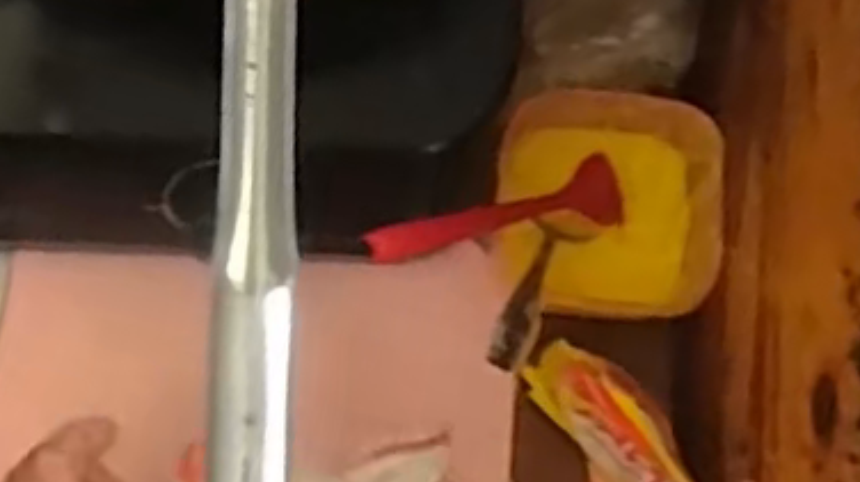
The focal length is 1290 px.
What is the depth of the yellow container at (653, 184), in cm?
60.0
